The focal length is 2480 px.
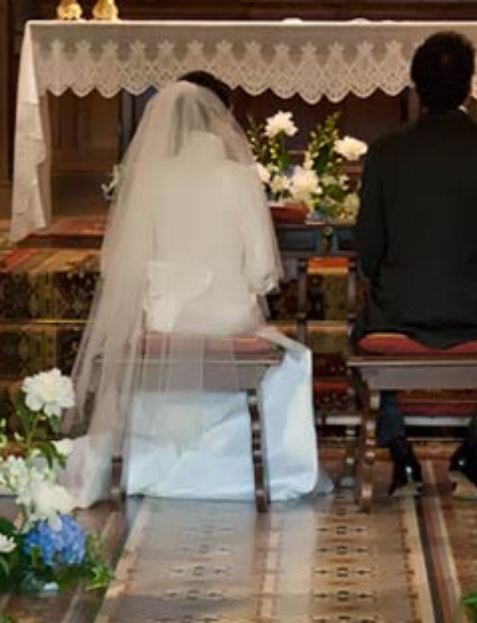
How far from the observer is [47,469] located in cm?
730

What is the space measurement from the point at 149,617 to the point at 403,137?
234 cm

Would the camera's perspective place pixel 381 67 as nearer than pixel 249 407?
No

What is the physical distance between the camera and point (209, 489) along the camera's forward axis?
29.3 ft

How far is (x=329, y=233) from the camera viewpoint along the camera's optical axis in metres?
10.6

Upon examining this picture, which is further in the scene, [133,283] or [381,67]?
[381,67]

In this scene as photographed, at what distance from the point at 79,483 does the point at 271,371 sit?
32.0 inches

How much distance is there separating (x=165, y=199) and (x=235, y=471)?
1.02 meters

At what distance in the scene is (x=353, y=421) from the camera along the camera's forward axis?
10035 millimetres

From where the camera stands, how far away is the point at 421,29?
13.0 metres

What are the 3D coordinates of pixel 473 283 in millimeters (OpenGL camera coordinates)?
(829, 99, -8710)

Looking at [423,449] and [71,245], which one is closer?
[423,449]

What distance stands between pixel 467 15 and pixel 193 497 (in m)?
7.01

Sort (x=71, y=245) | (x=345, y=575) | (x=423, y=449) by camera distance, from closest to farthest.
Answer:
1. (x=345, y=575)
2. (x=423, y=449)
3. (x=71, y=245)

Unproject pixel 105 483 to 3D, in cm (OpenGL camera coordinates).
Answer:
(-47, -61, -883)

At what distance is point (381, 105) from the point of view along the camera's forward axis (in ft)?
49.4

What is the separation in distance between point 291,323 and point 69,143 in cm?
489

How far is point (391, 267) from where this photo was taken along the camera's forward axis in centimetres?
880

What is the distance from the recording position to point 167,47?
12.9m

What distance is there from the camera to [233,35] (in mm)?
13004

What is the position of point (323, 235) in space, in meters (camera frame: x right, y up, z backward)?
(0.37, 0.33, -10.64)

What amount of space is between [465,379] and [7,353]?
9.30 ft

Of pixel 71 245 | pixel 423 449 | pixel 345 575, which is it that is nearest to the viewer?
pixel 345 575
